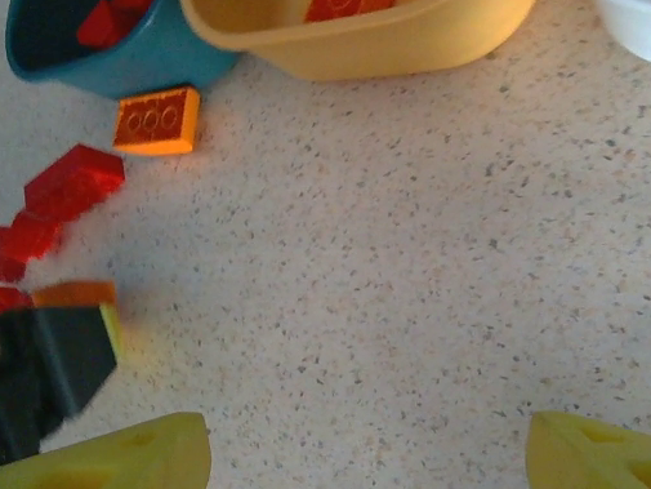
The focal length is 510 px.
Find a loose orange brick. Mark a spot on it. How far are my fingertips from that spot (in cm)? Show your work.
Where the fingertips would meet: at (366, 436), depth ~ 9.3 cm
Loose orange brick: at (157, 119), depth ~ 29.7 cm
Forward = object depth - fingertip depth = 29.7 - 9.3 = 20.4 cm
Right of the fingertips ~ -12.0 cm
Down from the fingertips ~ -11.1 cm
Distance = sqrt(forward**2 + right**2 + down**2) = sqrt(20.4**2 + (-12.0)**2 + (-11.1)**2) = 26.1 cm
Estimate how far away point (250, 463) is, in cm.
25.5
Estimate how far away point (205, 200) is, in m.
0.30
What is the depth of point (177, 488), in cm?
7.9
